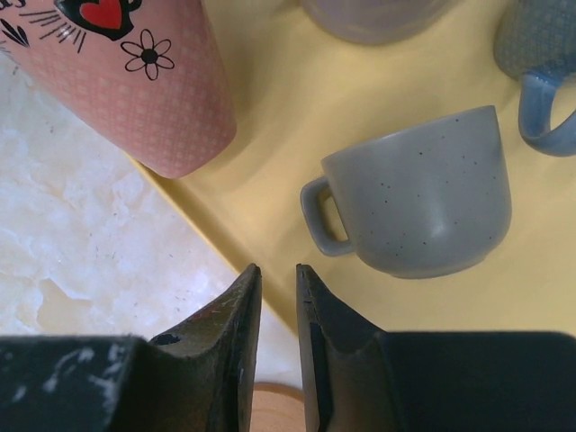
Operator: How long is the grey cup at x=420, y=193 at its longest point?
1: 15.0 cm
2: 27.5 cm
3: 8.2 cm
Robot: 3: 8.2 cm
Operator: Who's farther from the camera here, the pink cup at x=135, y=67 or the yellow tray?
1: the pink cup
2: the yellow tray
Robot: 2: the yellow tray
Operator: Which one is closer up, the blue handle at x=538, y=92 or the grey cup at x=420, y=193?
1: the grey cup
2: the blue handle
Robot: 1: the grey cup
